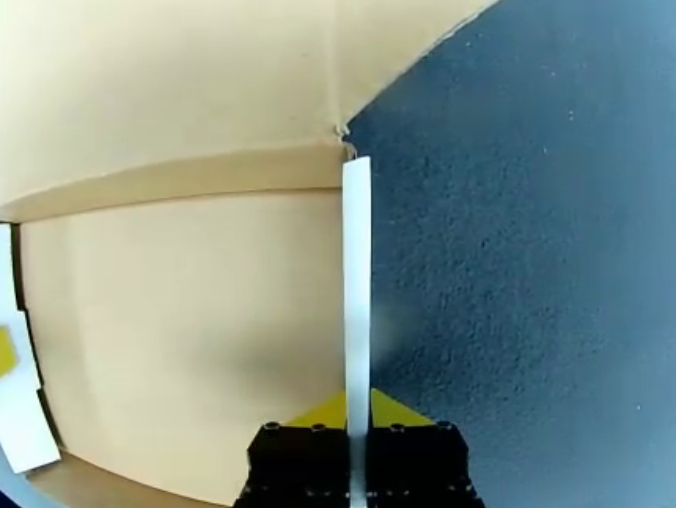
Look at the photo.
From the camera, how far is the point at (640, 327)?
about 9.9 centimetres
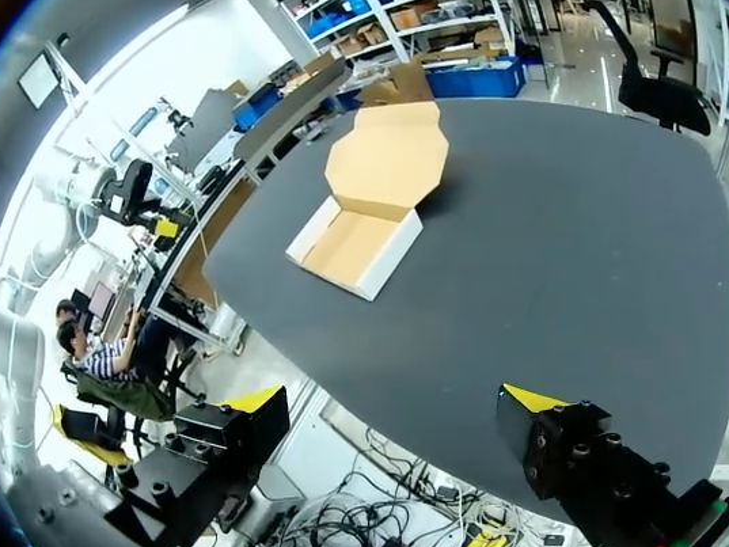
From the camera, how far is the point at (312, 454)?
about 99.9 centimetres
